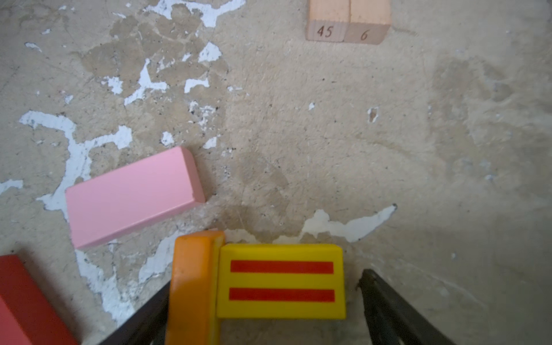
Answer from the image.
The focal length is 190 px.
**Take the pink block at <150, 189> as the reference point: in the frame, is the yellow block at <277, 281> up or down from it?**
down

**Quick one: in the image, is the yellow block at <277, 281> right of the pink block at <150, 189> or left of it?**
right

